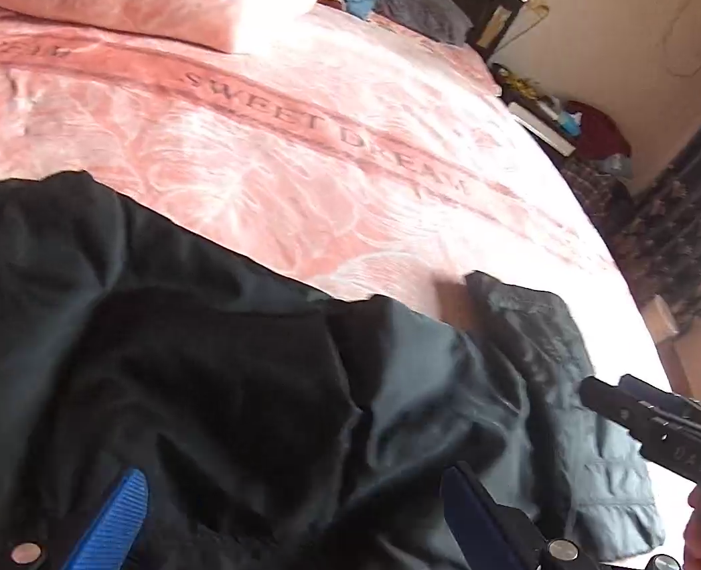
- Compute the depth of point <464, 409> in camera coordinates. (in mm) A rough figure will do. Say it as you would aloud.
- two hundred forty-two millimetres
- Please give distance of point <213, 148> from point <568, 420>. (in mm) A rough figure will do. Say it as you would aloud.
- four hundred two millimetres
- Can you tell how far point <493, 534> is from the camera (mm)? A rough figure will do. Say it as you would aloud.
- seventy-nine millimetres
